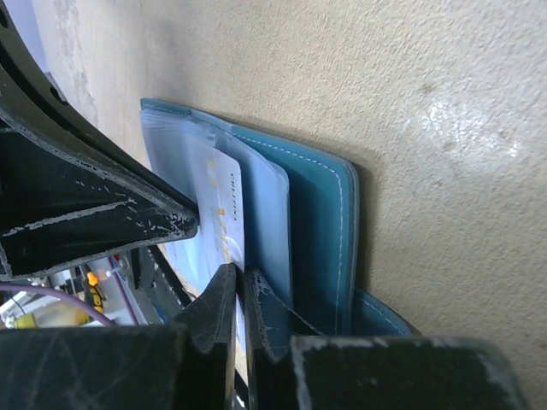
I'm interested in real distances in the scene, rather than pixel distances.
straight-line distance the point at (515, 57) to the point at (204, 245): 13.7 cm.
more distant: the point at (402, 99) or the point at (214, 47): The point at (214, 47).
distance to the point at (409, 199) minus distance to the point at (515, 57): 2.5 cm.
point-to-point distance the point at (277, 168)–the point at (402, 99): 4.2 cm.
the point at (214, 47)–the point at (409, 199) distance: 9.4 cm.
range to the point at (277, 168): 11.4 cm.
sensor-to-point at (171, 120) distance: 16.9 cm.
